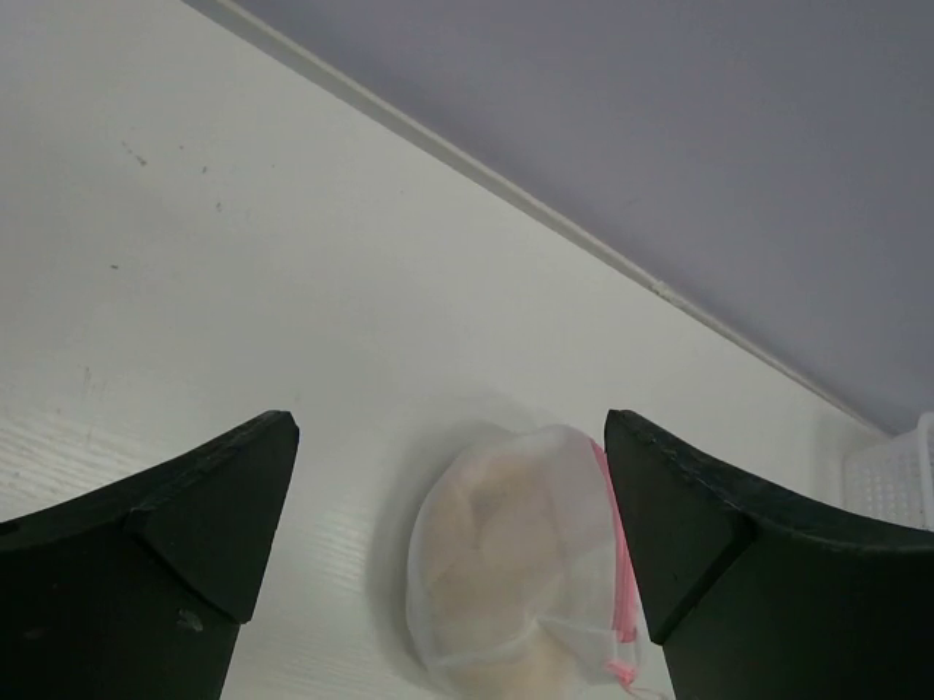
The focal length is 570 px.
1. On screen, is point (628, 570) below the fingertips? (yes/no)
Yes.
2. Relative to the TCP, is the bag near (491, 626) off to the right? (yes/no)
Yes.
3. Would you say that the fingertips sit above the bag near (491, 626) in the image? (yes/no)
Yes.
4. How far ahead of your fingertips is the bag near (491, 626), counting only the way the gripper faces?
0.020 m.
